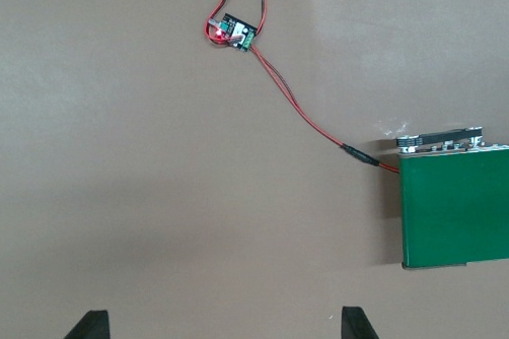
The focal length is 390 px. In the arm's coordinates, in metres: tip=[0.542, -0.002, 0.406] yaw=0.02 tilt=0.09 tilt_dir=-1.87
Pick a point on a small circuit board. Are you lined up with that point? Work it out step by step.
Small circuit board: pixel (234, 29)
Where the gripper would land: (253, 162)
Gap right in the picture ≈ -0.022 m
Gap up in the picture ≈ 0.183 m
Picture right, in the arm's axes = (cos(yaw), sin(yaw)) = (cos(0.02), sin(0.02)) = (1.000, 0.020)
Picture up, in the arm's axes = (-sin(yaw), cos(yaw)) = (-0.020, 1.000)
Move = gap right * picture right + gap up * picture up = -0.022 * (1.000, 0.020) + 0.183 * (-0.020, 1.000) = (-0.026, 0.183) m
Target = tip + move = (0.542, -0.002) + (-0.026, 0.183) = (0.516, 0.181) m
Length of the move = sqrt((-0.026)^2 + 0.183^2) = 0.185 m
Lined up (within 0.02 m)? 0.185 >= 0.02, so no
